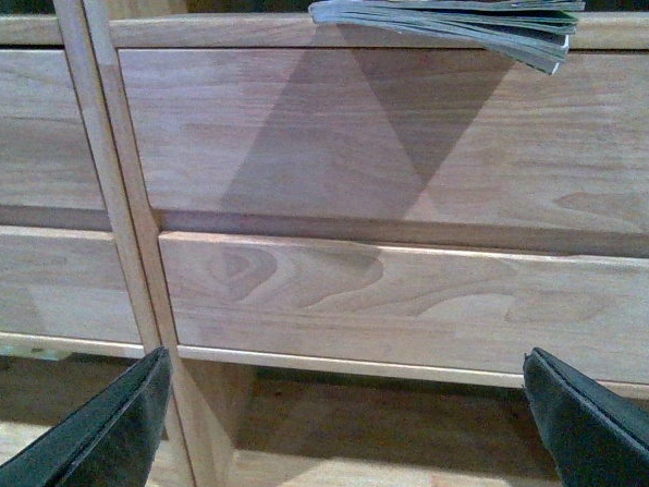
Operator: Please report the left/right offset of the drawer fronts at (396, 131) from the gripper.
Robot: Probably 5.6 centimetres right.
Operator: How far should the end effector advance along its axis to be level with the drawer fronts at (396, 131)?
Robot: Looks like 25.3 centimetres.
